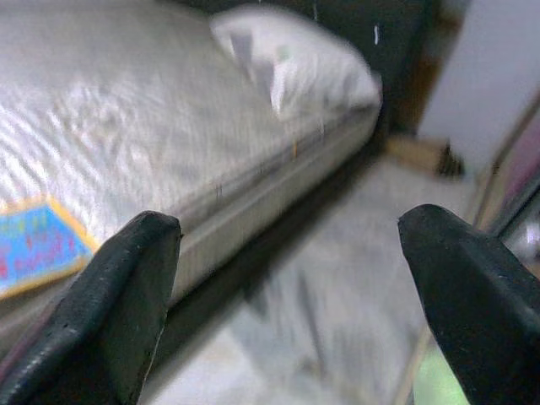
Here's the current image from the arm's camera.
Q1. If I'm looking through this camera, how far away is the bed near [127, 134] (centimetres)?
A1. Roughly 75 centimetres from the viewpoint.

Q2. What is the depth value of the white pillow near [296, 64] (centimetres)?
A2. Somewhere near 92 centimetres.

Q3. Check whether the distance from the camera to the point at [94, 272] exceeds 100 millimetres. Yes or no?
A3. no

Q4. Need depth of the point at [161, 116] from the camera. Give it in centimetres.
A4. 82 centimetres, roughly.

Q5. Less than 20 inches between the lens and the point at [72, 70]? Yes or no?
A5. no

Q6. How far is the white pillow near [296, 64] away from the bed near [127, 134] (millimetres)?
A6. That's roughly 477 millimetres.

